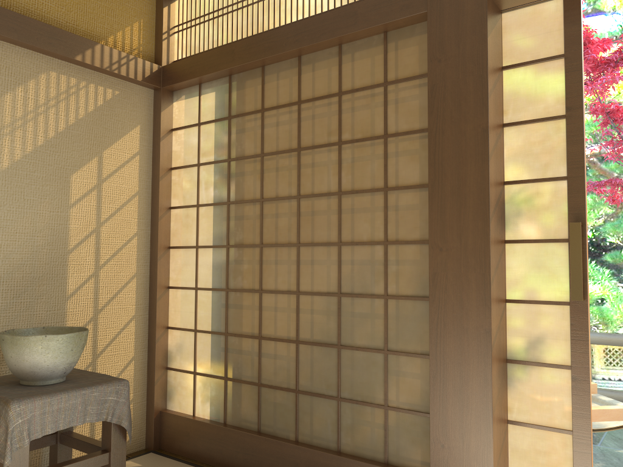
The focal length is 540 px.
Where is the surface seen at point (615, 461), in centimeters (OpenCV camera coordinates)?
(191, 144, 340)

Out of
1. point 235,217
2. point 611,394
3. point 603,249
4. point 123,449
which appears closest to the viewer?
point 123,449

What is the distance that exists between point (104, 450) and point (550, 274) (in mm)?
2064

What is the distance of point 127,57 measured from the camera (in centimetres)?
319

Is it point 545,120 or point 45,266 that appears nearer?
point 545,120

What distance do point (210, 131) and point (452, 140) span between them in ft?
5.14

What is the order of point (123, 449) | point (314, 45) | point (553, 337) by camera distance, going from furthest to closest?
point (314, 45) → point (123, 449) → point (553, 337)

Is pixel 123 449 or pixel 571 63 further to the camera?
pixel 123 449

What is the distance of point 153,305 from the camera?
332 cm

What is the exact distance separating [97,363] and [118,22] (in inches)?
79.1

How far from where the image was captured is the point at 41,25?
109 inches

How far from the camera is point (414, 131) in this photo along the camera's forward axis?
95.9 inches

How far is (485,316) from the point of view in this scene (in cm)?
212

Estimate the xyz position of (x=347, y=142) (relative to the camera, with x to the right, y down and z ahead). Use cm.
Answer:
(18, -45, 264)

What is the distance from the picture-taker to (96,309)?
10.0 feet

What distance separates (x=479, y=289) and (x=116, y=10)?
2.63 m

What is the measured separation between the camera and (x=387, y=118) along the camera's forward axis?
2530 mm

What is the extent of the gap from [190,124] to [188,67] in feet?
1.12

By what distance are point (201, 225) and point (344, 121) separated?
113cm

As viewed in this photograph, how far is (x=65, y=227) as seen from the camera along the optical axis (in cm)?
292

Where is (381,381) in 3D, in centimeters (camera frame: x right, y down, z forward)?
(32, 68, 248)

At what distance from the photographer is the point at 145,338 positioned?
3.32 m
